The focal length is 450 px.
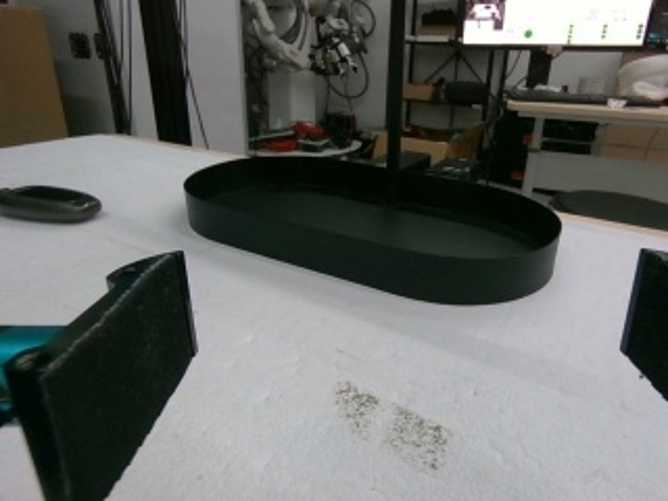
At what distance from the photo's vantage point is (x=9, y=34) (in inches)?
74.19

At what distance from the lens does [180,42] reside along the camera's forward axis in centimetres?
154.7

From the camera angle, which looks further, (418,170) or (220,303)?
(418,170)

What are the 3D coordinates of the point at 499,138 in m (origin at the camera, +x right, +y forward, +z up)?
(1.014, 2.709, 0.682)

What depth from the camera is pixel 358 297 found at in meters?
0.264

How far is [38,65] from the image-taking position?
79.30 inches

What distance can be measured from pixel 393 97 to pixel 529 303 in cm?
19.6

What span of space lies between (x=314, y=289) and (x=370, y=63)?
11.469 ft

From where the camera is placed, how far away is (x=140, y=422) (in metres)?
0.074

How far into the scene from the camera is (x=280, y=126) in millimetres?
3485

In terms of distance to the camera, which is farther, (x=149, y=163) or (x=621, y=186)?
(x=621, y=186)

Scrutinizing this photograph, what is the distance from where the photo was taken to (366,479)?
0.152m

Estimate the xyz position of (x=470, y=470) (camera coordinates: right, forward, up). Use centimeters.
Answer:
(4.8, 15.4, -7.6)

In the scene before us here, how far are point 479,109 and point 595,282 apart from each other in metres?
3.193

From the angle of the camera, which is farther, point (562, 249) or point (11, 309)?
point (562, 249)

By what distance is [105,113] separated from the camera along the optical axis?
2451 mm

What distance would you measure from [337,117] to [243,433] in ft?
11.717
